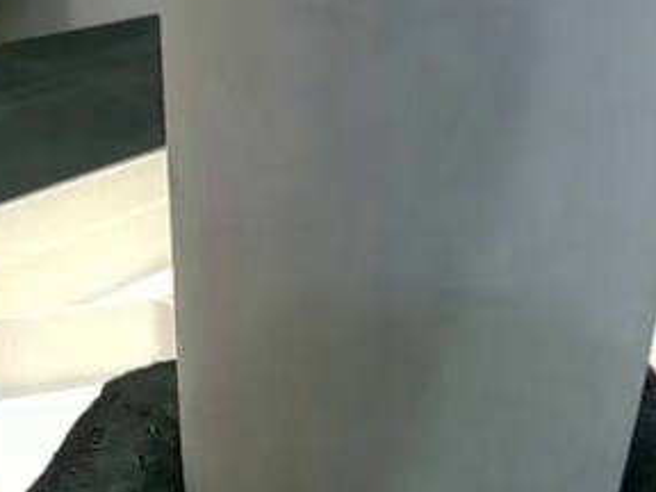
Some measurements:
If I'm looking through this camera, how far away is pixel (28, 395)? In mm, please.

329 millimetres.

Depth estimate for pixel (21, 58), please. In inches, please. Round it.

31 inches.

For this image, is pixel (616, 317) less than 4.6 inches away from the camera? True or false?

True.

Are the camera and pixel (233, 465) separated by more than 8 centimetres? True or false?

False.

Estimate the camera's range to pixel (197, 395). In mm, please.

64 millimetres.

